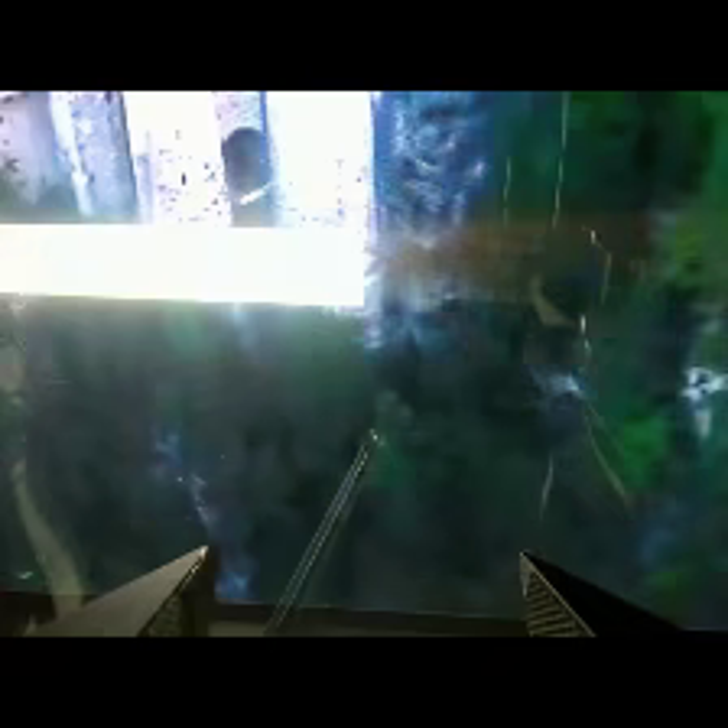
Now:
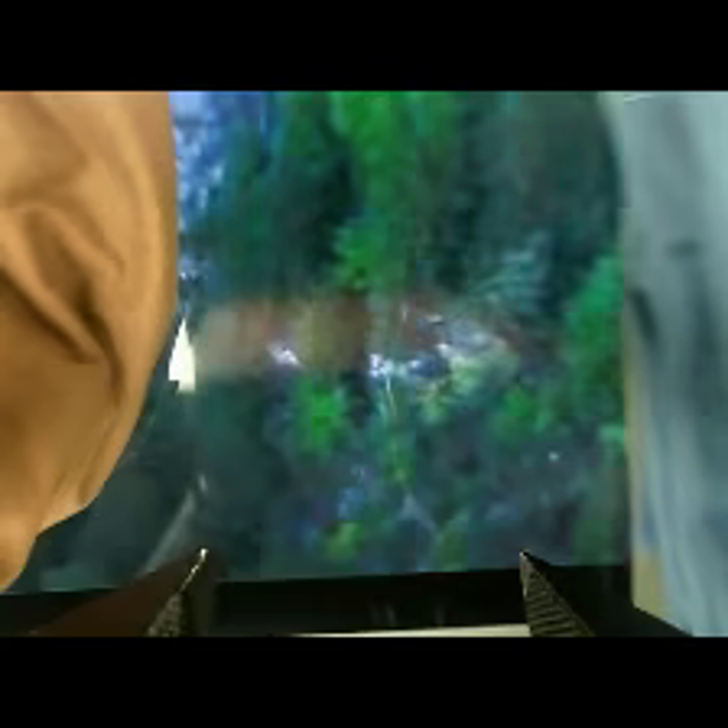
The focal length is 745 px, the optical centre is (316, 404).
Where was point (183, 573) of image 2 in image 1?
on the gripper
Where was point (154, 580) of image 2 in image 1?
on the gripper
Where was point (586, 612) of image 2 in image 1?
on the gripper
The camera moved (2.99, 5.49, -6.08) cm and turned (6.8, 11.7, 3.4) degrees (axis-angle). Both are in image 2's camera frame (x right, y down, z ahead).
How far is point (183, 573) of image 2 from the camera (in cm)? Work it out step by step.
Same point in image 1: it moves with the camera, so can't triangulate
Depth by eye ≈ 17.3 cm
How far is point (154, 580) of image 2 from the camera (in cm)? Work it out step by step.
Same point in image 1: it moves with the camera, so can't triangulate
Depth by eye ≈ 16.7 cm
